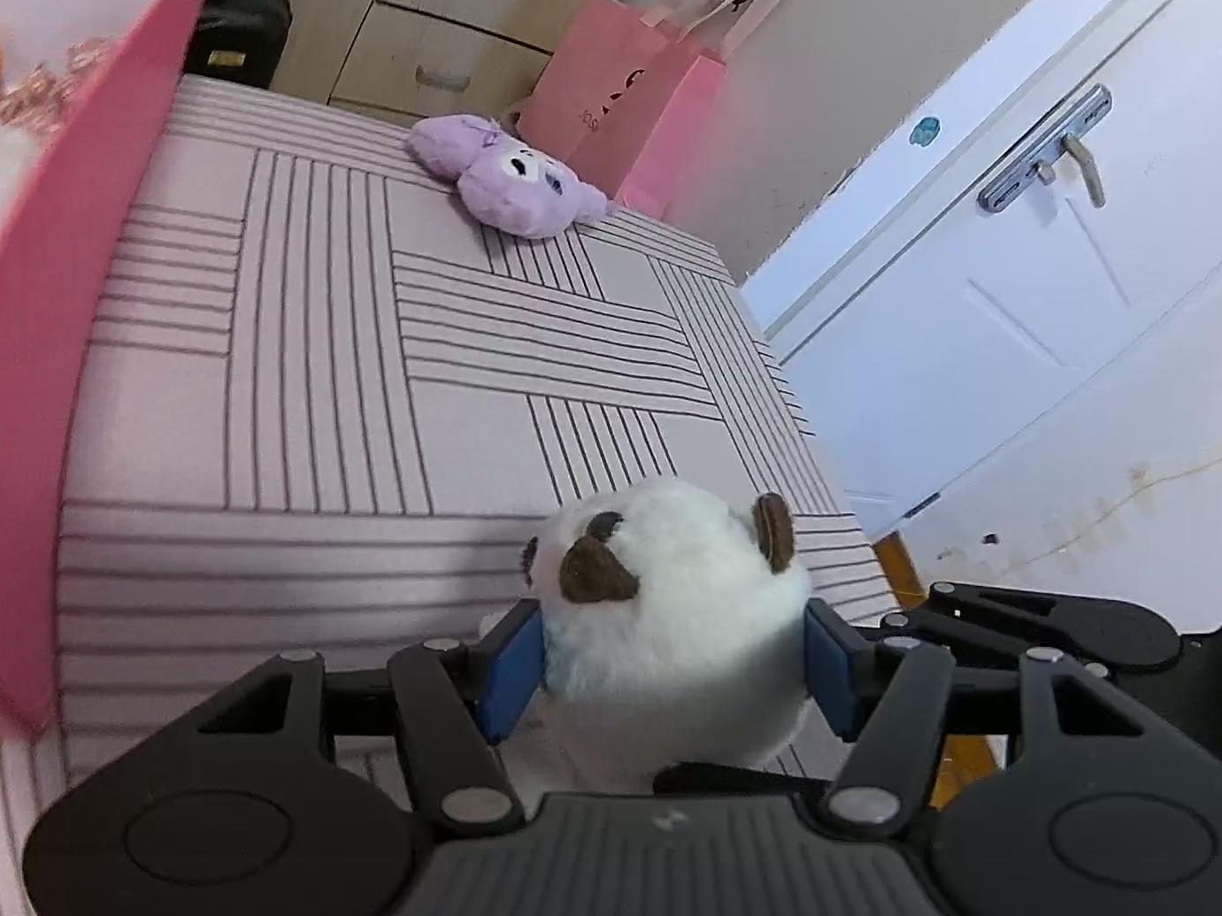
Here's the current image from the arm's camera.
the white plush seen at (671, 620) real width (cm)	5
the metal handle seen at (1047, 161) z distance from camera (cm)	61
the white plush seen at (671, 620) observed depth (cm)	13
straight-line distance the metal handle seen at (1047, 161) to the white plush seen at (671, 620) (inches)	30
